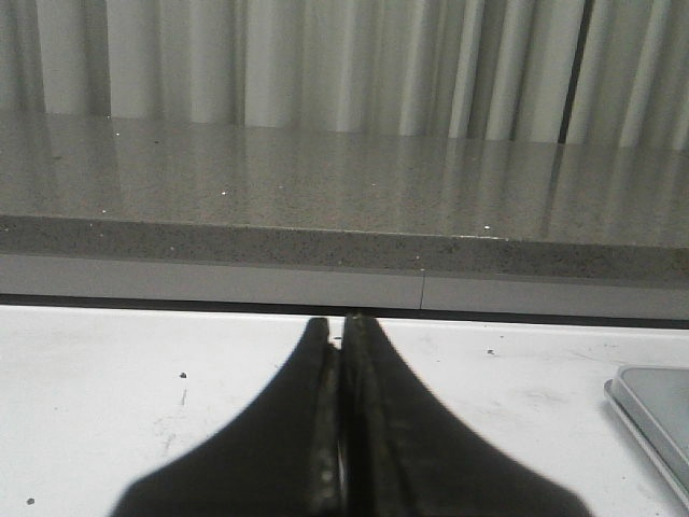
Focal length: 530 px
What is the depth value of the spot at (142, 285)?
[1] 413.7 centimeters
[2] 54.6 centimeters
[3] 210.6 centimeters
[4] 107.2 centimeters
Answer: 2
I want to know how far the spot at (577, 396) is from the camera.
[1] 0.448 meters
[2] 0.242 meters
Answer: 1
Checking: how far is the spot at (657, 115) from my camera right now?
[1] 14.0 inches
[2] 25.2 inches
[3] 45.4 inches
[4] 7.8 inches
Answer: 3
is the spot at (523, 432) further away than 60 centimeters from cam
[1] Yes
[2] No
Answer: 2
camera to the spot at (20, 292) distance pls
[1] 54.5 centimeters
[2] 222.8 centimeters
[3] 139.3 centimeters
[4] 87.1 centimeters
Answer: 1
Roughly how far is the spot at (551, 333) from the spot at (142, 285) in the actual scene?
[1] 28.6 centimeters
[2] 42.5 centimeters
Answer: 2
